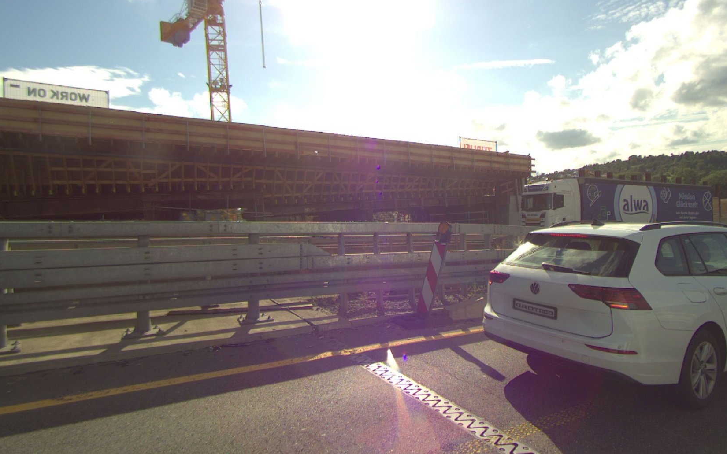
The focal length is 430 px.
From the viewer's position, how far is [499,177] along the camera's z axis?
32.9m

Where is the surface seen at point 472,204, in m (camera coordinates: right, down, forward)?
(9.10, -1.74, 35.55)

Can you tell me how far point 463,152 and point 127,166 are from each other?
65.2 ft

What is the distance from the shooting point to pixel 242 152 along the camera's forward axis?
908 inches

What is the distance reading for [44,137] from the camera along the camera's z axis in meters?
18.9

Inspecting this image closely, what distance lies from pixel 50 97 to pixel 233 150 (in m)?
7.54

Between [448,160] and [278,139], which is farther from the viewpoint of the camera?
[448,160]

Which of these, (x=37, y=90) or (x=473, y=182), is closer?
(x=37, y=90)

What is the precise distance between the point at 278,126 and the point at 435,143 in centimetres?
1048

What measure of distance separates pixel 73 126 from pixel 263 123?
798 centimetres

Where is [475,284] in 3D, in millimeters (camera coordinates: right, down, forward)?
(1044, 514, 3991)

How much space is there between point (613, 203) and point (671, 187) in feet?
20.4

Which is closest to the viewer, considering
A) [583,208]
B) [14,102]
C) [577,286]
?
[577,286]

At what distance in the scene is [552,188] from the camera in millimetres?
24943

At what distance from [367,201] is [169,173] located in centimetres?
1164

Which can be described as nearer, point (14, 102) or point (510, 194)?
point (14, 102)

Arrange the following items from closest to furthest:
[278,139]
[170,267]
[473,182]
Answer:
[170,267], [278,139], [473,182]

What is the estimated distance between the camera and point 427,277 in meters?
6.41

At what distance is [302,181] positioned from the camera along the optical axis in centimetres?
2571

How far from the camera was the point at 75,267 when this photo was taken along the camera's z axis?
4863 mm

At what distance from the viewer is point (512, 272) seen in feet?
12.0

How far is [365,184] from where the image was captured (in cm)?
3040

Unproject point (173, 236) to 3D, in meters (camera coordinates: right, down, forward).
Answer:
(-2.80, 0.13, 6.54)
